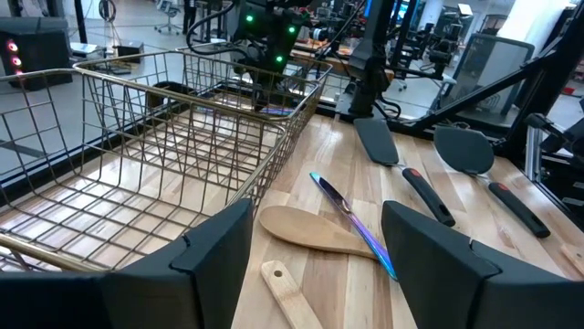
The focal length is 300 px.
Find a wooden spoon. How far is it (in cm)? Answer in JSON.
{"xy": [295, 225], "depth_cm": 35.9}
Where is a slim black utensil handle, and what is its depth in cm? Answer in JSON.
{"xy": [499, 190], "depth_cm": 51.2}
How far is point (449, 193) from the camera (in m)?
0.501
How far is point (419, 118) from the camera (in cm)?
75.0
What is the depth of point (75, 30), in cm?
345.7
